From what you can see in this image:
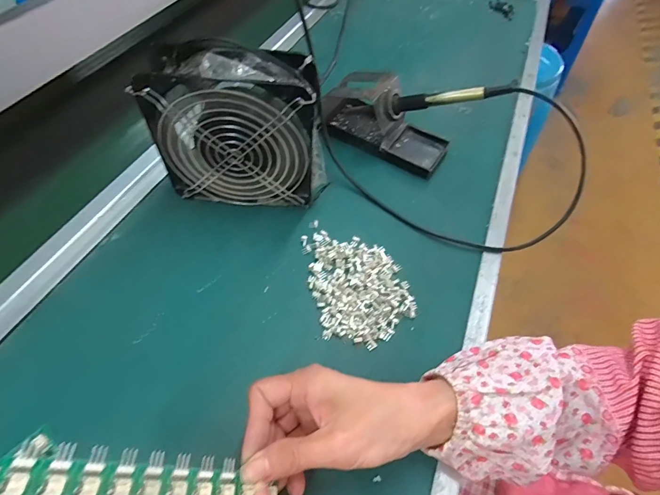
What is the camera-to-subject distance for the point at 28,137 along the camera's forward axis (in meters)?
0.505

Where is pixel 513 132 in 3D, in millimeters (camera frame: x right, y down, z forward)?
(256, -160, 508)

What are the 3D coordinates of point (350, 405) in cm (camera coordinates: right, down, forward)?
(1.2, 9.8, 22.5)

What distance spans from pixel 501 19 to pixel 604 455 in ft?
2.552

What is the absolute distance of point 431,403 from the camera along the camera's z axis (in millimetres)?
240

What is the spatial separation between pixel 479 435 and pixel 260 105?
29.5cm

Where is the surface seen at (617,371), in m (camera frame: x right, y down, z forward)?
(0.211, 0.091, 0.267)

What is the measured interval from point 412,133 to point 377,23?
1.085ft

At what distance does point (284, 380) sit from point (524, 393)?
162 mm

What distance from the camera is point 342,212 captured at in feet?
1.363

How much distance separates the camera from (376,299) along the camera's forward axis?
0.347 m

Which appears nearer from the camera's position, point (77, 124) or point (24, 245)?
point (24, 245)

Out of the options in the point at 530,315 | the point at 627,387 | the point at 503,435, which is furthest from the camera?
the point at 530,315

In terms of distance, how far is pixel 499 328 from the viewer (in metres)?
1.842

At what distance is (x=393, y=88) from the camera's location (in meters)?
0.436

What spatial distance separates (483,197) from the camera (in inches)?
17.24

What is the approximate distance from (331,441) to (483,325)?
19.5cm

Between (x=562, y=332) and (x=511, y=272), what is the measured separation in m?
0.392

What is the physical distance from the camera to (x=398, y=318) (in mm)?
338

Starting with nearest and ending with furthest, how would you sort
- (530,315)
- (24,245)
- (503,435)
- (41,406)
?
(503,435) < (41,406) < (24,245) < (530,315)

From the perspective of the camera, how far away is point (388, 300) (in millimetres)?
346

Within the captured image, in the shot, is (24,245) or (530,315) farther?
(530,315)

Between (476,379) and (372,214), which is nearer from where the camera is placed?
(476,379)
